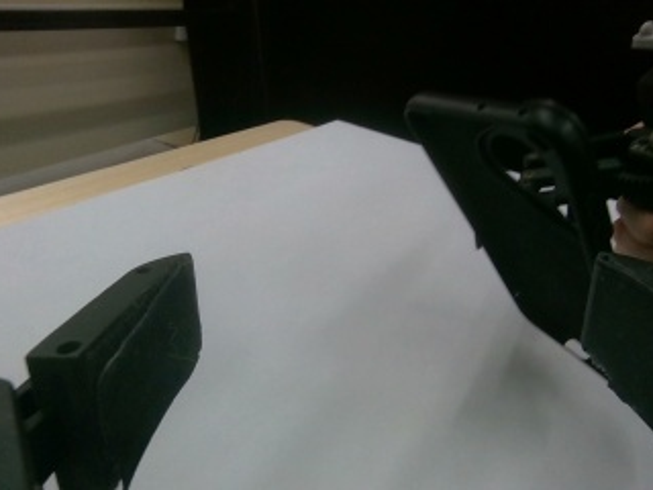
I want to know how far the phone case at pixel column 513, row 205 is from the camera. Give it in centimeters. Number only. 17.6
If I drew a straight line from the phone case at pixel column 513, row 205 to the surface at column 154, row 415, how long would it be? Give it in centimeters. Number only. 15.1
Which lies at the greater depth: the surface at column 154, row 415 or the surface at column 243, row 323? surface at column 243, row 323
